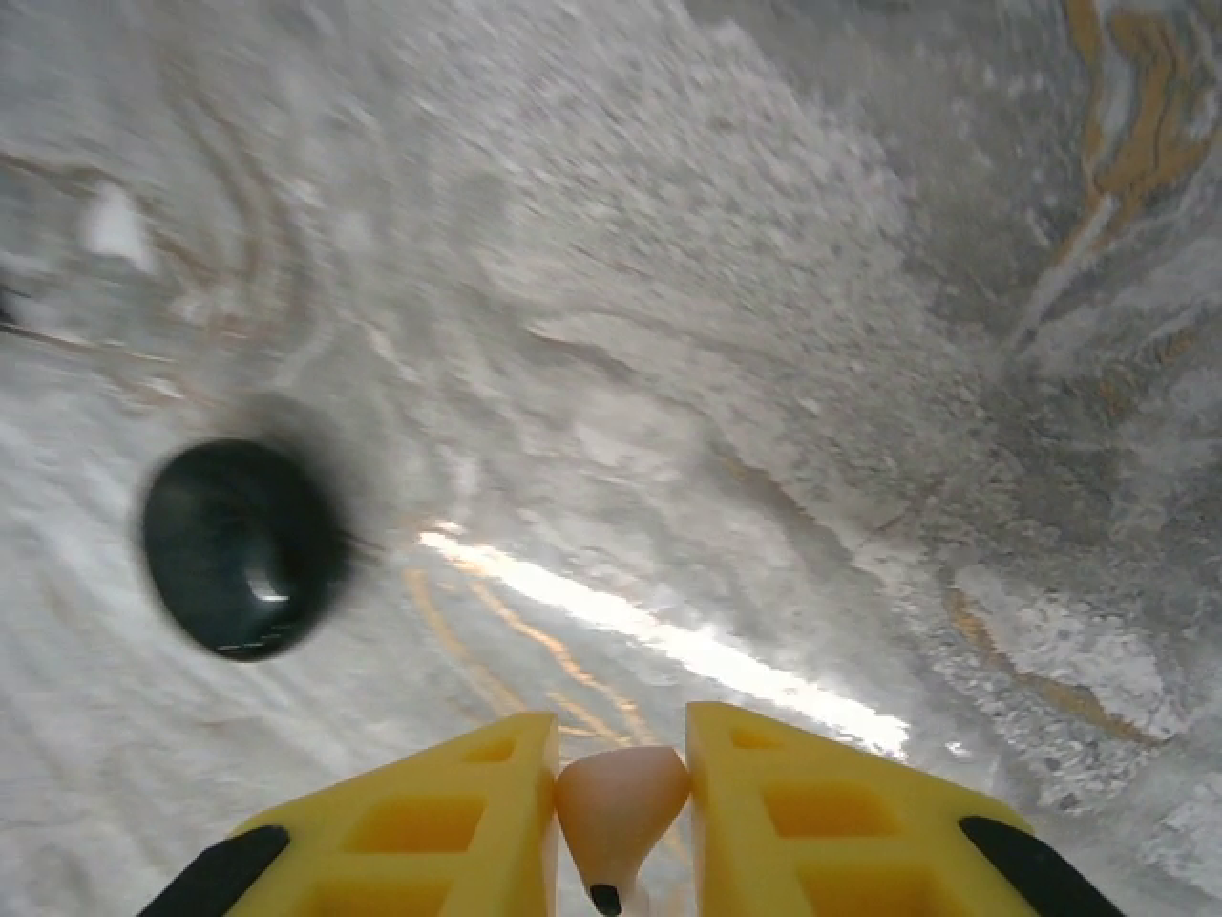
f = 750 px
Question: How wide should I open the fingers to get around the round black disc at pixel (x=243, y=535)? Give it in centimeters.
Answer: 4.5 centimeters.

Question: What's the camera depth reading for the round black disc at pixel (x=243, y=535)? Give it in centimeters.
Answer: 14.9 centimeters.

